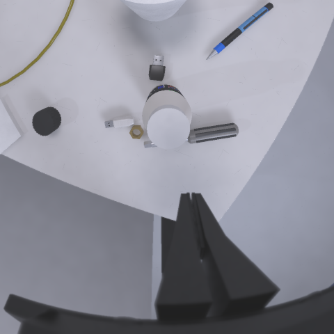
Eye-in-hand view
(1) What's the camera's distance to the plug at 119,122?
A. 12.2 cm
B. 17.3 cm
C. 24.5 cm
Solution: C. 24.5 cm
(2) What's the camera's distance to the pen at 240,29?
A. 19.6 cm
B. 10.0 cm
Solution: A. 19.6 cm
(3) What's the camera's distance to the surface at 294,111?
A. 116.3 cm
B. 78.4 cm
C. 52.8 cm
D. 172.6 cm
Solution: A. 116.3 cm
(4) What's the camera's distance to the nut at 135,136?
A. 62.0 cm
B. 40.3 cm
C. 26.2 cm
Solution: C. 26.2 cm
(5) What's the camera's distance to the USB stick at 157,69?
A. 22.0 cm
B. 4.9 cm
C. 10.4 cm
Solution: A. 22.0 cm
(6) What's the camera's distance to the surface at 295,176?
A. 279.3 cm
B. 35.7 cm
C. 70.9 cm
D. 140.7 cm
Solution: D. 140.7 cm
